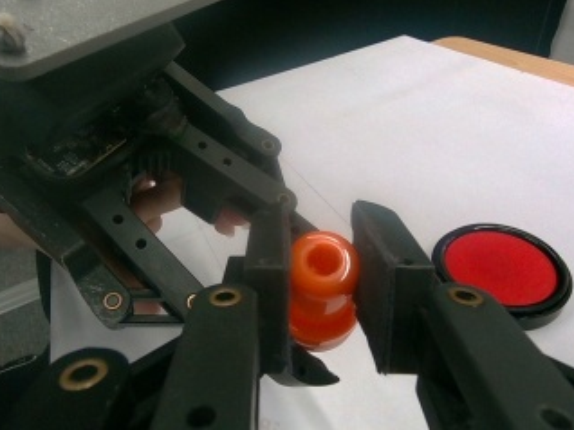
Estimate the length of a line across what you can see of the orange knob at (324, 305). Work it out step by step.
True size ≈ 2.9 cm
Opposite edges: (324, 232), (324, 349)
Size in the image = 349 − 232 = 117 px
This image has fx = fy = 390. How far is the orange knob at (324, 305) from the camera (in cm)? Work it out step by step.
Depth = focal length × true size ÷ size in the image = 390 × 2.9 ÷ 117 = 9.7 cm
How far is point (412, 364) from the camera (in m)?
0.08
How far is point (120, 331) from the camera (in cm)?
22.9
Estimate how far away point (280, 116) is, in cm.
41.8
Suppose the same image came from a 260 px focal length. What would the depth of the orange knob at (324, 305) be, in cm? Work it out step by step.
Depth = focal length × true size ÷ size in the image = 260 × 2.9 ÷ 117 = 6.4 cm
